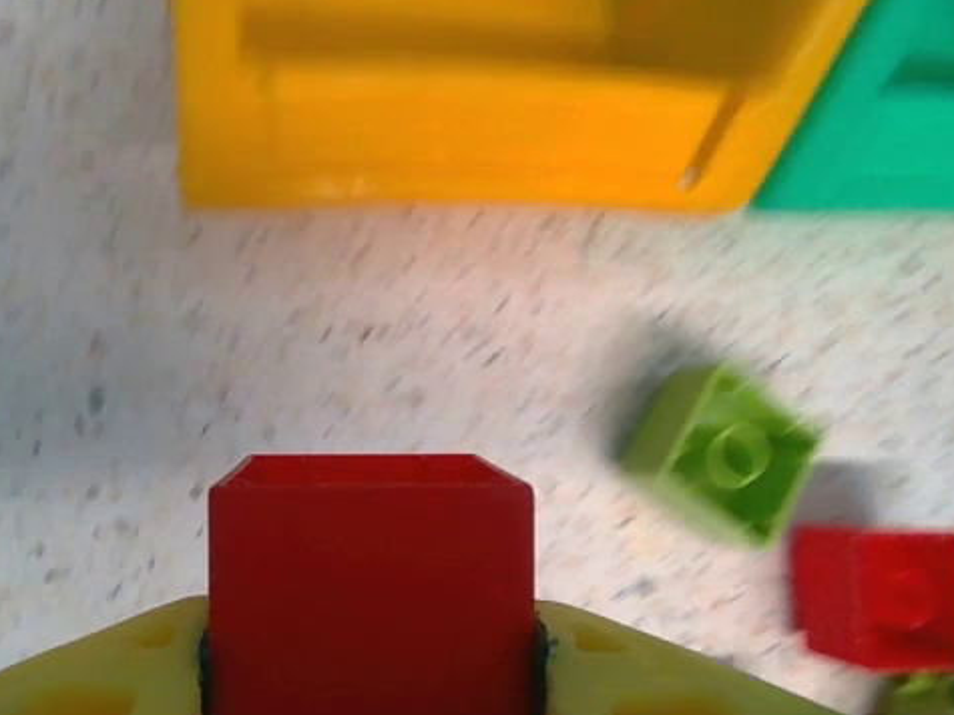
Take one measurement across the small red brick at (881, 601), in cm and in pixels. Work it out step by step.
Real size ≈ 3.2 cm
Edge pixels: (881, 529), (881, 671)
Size in the image = 671 - 529 = 142 px
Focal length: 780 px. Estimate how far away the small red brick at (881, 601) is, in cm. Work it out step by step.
Depth = focal length · real size / size in the image = 780 · 3.2 / 142 = 17.6 cm
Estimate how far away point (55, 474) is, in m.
0.165
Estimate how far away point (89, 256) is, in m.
0.172
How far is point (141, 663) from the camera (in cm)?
7.3
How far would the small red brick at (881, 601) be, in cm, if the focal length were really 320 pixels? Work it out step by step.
Depth = focal length · real size / size in the image = 320 · 3.2 / 142 = 7.2 cm
